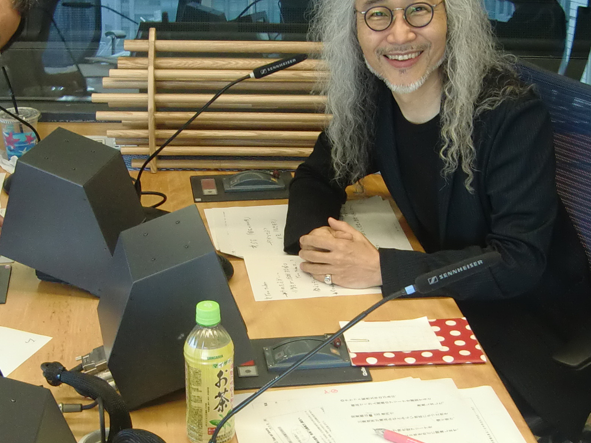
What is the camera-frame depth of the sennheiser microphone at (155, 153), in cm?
233.2
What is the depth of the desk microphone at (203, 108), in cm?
233.2
